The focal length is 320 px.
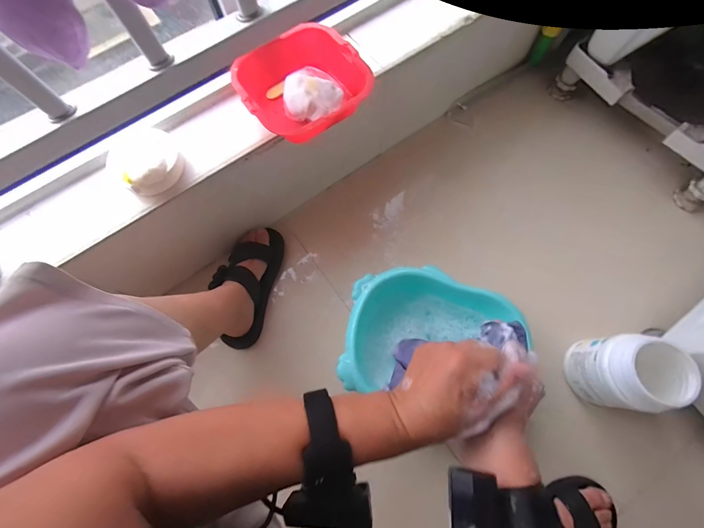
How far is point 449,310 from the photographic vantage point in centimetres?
60.3

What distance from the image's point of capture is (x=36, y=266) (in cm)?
25.7

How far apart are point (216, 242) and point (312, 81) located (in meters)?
0.38

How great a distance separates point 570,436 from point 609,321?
0.26m

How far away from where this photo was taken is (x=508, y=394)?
0.27 m

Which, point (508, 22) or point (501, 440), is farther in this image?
point (508, 22)

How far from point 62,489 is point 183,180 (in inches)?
16.78

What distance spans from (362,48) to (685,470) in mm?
902

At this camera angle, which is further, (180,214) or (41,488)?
(180,214)

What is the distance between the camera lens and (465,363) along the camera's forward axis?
0.27 meters

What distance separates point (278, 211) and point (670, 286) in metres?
0.85

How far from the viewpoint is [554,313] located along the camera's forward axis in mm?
793

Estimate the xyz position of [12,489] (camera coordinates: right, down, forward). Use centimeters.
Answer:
(-18.1, 12.0, 17.3)

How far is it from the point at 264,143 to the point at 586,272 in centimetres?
77.1

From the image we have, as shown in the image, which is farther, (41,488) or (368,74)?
(368,74)

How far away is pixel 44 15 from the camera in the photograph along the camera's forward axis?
28.2 cm

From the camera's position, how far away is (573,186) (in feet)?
2.69

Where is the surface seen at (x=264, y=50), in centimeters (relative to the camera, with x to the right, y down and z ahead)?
(-14.6, -35.5, 53.9)

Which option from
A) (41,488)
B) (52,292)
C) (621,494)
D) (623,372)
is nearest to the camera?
(41,488)

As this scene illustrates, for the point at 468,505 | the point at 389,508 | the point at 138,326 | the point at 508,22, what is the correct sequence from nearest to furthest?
the point at 468,505, the point at 138,326, the point at 389,508, the point at 508,22

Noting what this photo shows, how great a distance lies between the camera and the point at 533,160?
2.794 feet

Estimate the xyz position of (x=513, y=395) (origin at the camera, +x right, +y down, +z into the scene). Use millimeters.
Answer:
(133, 109, 268)

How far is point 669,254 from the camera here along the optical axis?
2.218 ft
